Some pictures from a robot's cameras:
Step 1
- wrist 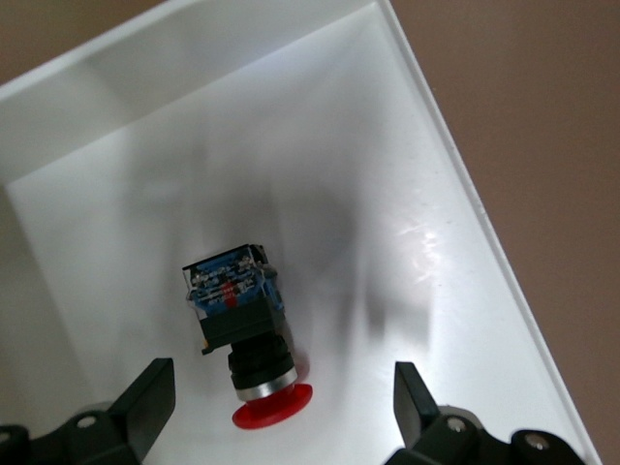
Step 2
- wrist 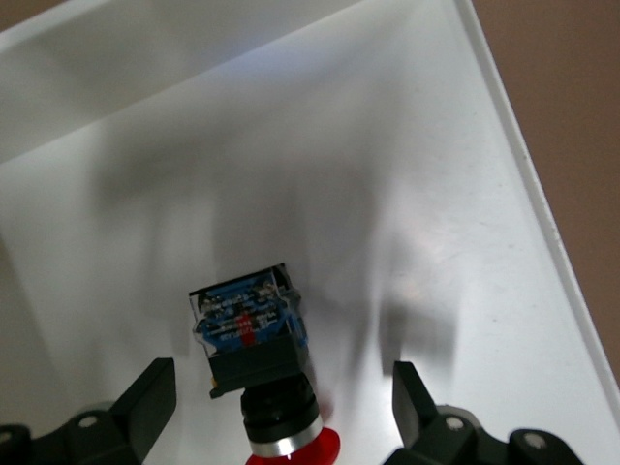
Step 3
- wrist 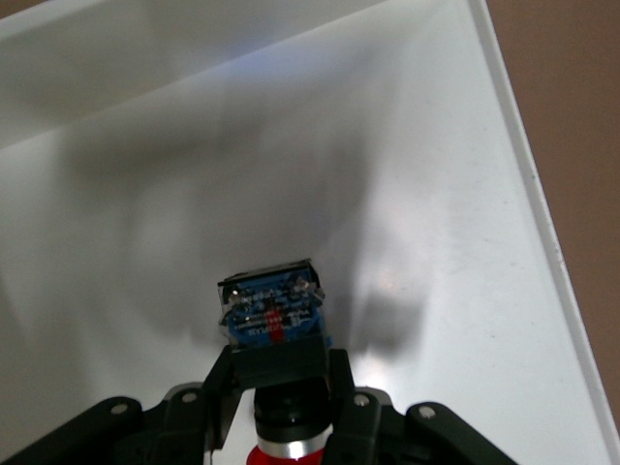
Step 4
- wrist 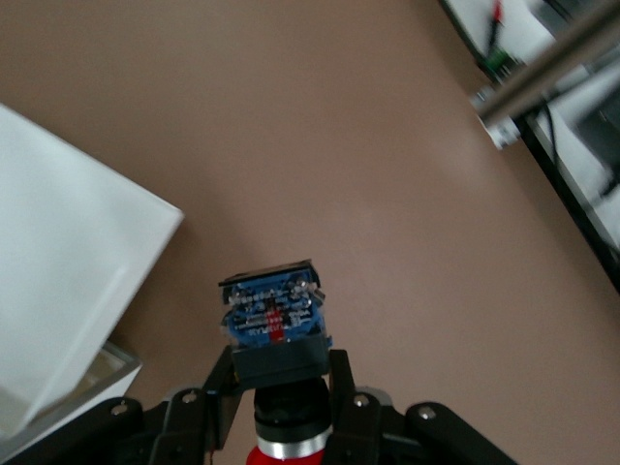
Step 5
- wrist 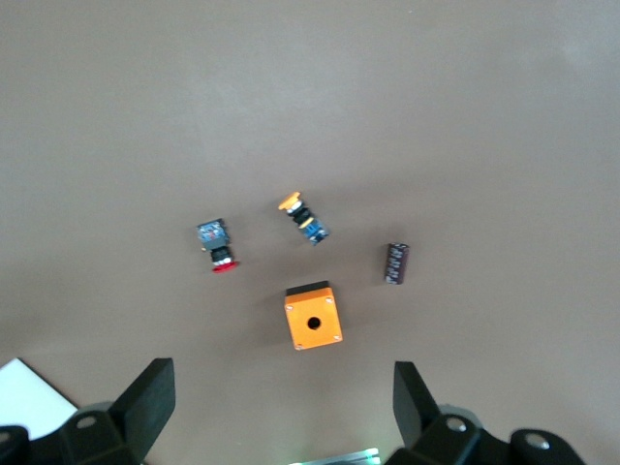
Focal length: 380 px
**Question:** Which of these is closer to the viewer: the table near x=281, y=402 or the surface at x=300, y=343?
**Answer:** surface at x=300, y=343

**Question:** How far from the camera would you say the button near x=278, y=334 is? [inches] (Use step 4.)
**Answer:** 5.1

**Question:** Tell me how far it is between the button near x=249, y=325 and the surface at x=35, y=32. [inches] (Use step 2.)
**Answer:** 4.3

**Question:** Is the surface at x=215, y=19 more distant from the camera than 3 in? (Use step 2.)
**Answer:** Yes.

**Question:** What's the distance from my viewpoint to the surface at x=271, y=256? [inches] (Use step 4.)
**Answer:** 19.7

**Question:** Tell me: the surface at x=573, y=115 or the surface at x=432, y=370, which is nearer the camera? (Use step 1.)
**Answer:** surface at x=432, y=370

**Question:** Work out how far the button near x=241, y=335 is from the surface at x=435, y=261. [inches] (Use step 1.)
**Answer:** 3.9

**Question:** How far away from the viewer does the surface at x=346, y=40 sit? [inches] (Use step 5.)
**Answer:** 20.7

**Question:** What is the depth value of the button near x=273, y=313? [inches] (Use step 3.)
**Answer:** 5.2

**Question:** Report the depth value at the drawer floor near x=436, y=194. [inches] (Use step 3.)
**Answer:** 6.0

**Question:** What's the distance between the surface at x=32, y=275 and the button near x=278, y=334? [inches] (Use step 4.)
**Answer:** 13.1

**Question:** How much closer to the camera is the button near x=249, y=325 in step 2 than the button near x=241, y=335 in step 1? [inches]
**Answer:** 1.2

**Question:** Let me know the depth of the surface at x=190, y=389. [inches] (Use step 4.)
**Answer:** 4.8

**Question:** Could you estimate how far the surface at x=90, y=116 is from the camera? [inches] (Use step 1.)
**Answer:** 7.0

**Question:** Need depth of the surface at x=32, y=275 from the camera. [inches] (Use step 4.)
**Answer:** 13.7

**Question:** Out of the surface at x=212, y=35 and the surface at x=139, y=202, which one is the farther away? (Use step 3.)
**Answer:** surface at x=139, y=202

